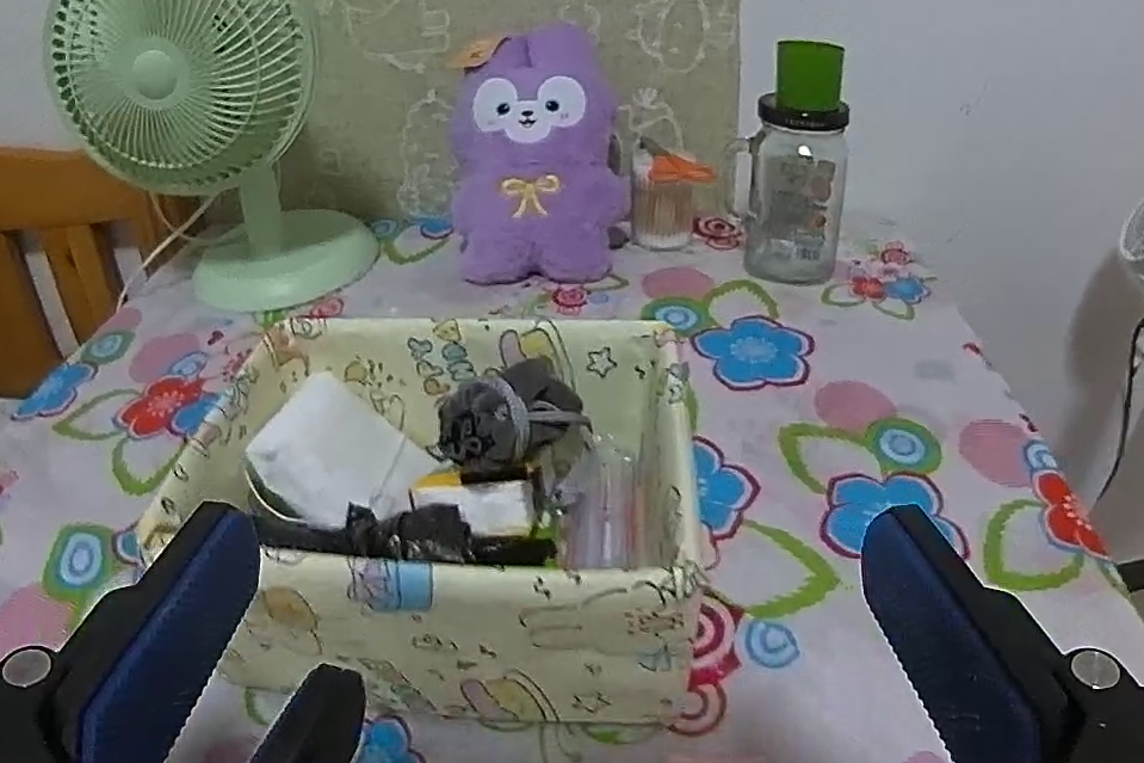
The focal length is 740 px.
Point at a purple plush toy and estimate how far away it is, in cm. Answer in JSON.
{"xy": [540, 197], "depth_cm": 55.9}
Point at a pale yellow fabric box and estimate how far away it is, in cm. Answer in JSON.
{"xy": [501, 644], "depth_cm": 22.5}
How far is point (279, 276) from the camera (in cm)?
57.5
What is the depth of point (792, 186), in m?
0.53
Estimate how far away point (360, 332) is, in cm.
34.5
